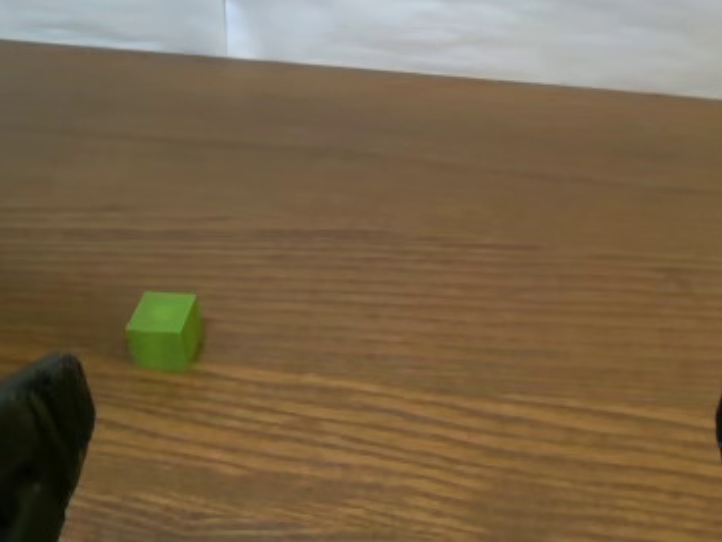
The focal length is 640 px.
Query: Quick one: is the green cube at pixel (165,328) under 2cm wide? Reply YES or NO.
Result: NO
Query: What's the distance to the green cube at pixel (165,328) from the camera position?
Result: 30.5cm
